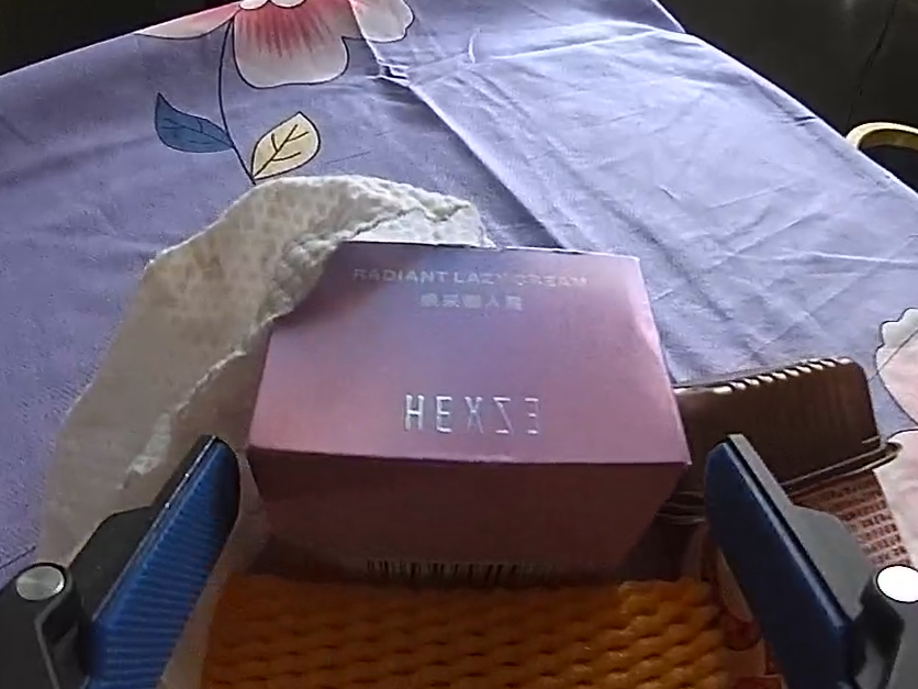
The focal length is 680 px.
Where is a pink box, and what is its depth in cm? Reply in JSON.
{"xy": [466, 387], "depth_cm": 11.9}
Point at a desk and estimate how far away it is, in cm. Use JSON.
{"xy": [586, 123], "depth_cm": 33.2}
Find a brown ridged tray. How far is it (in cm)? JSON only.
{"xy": [795, 431], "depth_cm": 13.6}
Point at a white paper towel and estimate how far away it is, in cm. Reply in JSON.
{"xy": [224, 299], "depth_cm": 14.0}
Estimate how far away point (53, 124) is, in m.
0.282
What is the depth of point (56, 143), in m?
0.279
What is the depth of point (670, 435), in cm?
11.4
